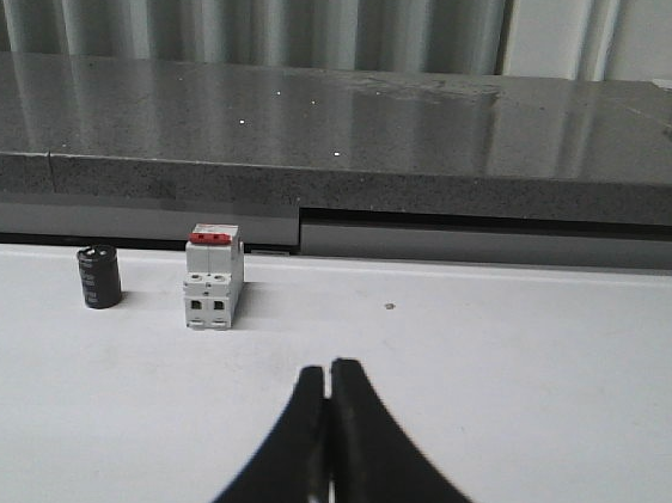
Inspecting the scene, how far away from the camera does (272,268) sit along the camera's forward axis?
563 millimetres

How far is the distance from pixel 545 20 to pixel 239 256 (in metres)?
0.864

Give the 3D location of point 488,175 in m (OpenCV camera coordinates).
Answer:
(0.141, -0.071, 0.547)

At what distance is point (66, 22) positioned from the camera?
1075mm

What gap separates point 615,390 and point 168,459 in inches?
12.14

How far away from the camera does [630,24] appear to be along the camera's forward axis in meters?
1.092

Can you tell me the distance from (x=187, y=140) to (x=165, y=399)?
0.998ft

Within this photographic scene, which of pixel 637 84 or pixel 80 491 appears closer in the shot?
pixel 80 491

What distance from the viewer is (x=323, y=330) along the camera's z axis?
474 mm

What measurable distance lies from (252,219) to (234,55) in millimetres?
664

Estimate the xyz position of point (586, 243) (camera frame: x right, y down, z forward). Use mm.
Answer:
(247, -8, 590)

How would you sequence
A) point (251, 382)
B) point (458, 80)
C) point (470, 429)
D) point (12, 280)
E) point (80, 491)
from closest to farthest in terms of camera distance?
1. point (80, 491)
2. point (470, 429)
3. point (251, 382)
4. point (12, 280)
5. point (458, 80)

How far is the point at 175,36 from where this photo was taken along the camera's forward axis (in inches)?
43.88

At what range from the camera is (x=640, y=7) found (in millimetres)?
1079

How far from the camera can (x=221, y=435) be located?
36.4cm

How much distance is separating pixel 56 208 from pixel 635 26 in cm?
104.1

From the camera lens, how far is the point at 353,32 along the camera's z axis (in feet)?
3.563

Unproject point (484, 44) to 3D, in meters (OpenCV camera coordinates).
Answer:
(0.276, -0.384, 1.102)

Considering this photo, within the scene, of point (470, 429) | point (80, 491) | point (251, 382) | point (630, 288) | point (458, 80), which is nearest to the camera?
point (80, 491)

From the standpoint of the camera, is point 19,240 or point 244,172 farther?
point 19,240

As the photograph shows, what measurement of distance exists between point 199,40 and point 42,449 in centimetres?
92.4

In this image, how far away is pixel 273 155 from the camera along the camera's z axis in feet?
1.868
